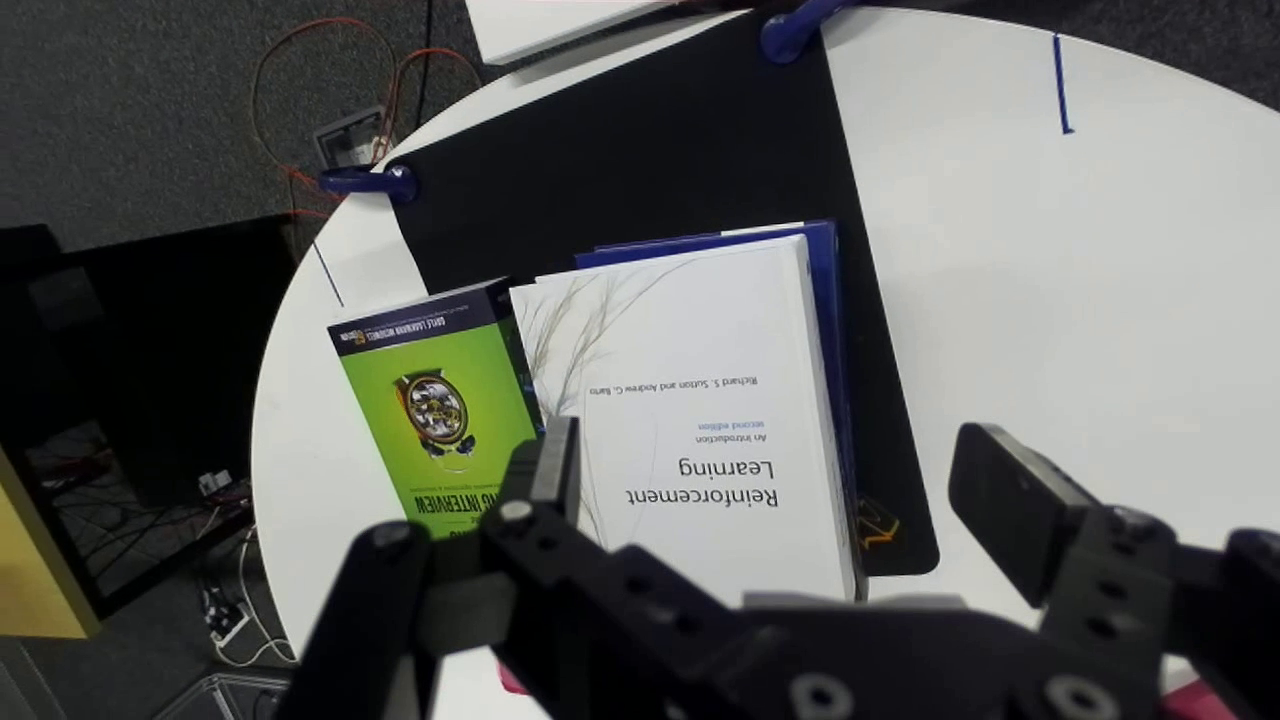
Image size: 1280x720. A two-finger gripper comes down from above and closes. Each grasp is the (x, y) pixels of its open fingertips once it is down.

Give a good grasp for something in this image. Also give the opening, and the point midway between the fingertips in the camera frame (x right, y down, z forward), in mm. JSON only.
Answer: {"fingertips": [[368, 158], [375, 199]], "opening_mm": 35, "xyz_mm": [-223, -156, 592]}

